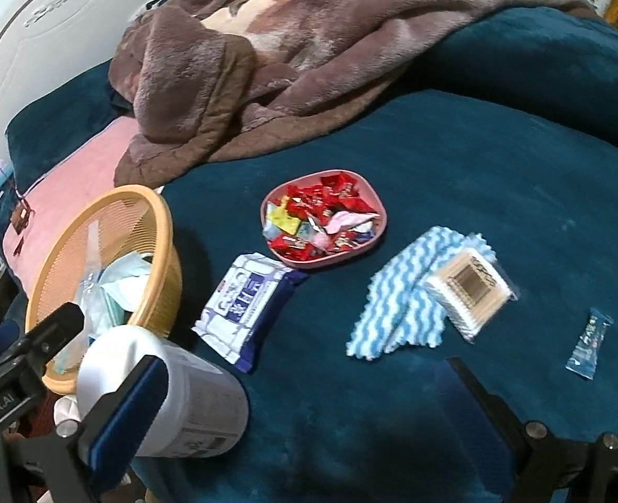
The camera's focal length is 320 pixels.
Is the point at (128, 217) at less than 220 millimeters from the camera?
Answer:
No.
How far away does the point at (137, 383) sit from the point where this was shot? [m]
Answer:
0.084 meters.
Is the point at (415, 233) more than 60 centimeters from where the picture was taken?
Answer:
No.
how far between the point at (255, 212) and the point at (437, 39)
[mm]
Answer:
436 millimeters.
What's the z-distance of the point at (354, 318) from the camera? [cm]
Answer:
31.9 centimeters.
